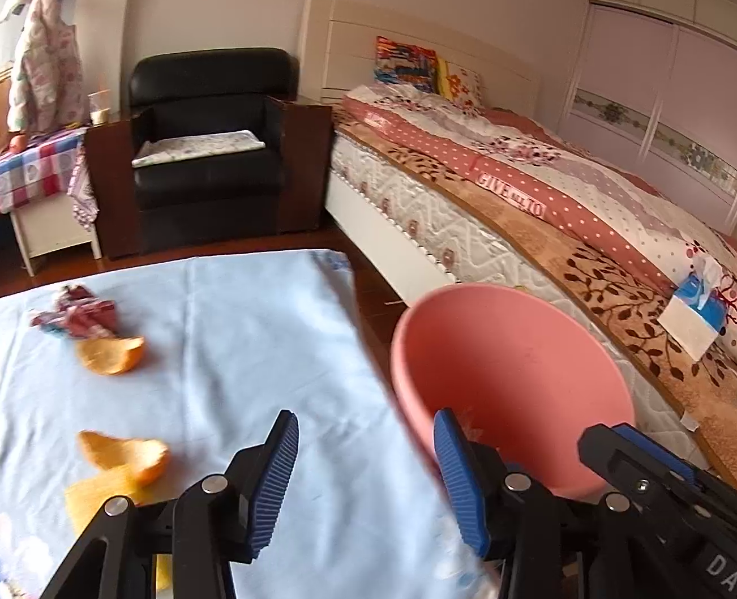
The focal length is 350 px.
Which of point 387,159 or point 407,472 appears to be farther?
point 387,159

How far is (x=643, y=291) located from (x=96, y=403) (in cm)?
74.0

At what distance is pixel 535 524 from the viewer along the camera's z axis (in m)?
0.057

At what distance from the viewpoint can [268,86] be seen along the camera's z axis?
1.422 metres

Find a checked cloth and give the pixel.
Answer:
[3,178]

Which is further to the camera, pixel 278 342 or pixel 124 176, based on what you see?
pixel 124 176

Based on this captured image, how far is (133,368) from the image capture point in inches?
9.08

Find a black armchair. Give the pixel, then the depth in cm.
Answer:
[210, 114], 131.3 cm

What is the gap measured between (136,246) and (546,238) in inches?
52.02

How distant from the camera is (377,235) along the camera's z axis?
1.090 meters

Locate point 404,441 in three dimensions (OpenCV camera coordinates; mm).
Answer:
(24, 93, 215)

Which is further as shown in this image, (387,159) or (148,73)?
(148,73)

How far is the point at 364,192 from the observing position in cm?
110.9

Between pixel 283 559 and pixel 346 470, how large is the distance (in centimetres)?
7.1

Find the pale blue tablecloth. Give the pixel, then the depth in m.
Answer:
[257, 342], 0.279 m

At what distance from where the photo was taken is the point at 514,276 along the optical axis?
2.072ft

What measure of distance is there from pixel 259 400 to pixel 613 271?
0.588 metres

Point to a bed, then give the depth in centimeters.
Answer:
[540, 201], 60.2 centimeters

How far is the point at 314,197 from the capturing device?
1350 mm

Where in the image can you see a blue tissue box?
[691, 310]

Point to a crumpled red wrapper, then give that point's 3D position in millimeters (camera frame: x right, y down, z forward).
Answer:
(76, 317), at (-236, 8, 209)

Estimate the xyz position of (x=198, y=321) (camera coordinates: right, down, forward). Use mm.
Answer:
(-151, 17, 285)

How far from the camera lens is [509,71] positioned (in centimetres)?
193.1
